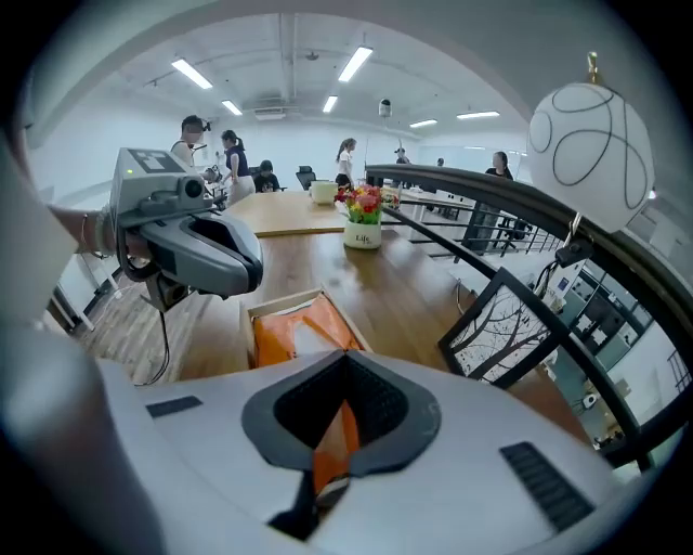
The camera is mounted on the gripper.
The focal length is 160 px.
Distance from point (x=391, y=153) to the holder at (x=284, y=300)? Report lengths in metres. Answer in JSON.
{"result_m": 5.699}
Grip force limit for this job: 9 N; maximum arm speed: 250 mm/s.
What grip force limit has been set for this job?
The grip force limit is set to 9 N.
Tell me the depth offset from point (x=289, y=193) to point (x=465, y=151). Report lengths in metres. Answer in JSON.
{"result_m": 1.896}
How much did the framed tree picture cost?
I can't tell what the framed picture cost from a photo.
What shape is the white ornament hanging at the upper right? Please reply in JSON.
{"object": "white hanging ornament", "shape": "round"}
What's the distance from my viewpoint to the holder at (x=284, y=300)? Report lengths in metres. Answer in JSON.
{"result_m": 0.217}
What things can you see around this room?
I can see a wooden table, a white pot of colourful flowers, an open box with something orange in it, a framed tree picture, a round white hanging ornament, grippers, a black railing and several people.
